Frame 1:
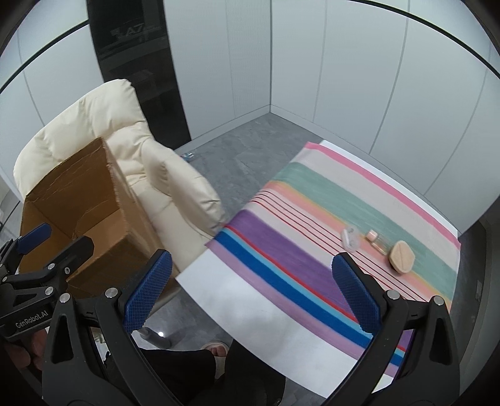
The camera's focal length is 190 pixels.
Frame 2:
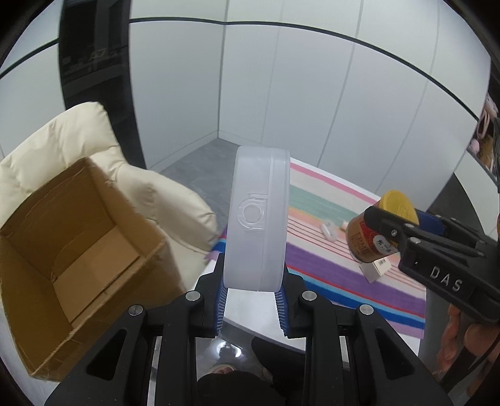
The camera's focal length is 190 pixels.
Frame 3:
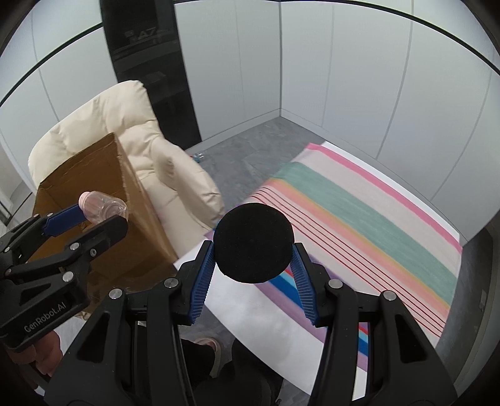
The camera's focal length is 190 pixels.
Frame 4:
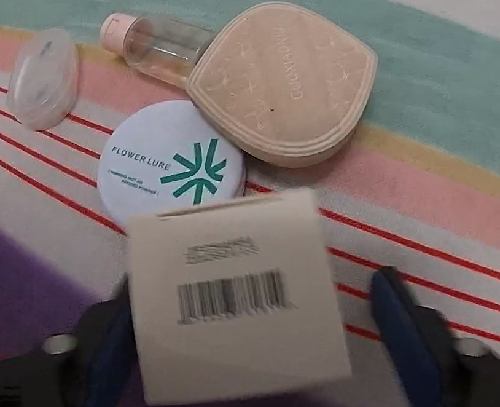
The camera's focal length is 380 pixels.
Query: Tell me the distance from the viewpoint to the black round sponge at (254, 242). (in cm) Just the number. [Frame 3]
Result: 11.5
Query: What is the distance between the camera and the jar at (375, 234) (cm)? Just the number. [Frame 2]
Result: 13.7
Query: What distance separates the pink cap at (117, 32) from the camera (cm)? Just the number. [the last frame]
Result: 15.5
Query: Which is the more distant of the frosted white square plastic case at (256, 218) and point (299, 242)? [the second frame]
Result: point (299, 242)
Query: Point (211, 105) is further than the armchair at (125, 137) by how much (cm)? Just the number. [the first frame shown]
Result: 68.4
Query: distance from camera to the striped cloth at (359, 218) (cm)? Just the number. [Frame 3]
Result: 38.0
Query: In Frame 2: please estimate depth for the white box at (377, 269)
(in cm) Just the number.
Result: 32.7
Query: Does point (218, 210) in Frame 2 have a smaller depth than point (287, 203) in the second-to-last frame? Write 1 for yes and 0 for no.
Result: 0
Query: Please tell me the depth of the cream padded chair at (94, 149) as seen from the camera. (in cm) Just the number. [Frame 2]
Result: 38.9
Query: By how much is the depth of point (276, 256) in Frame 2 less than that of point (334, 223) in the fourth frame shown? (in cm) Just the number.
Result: 5.1
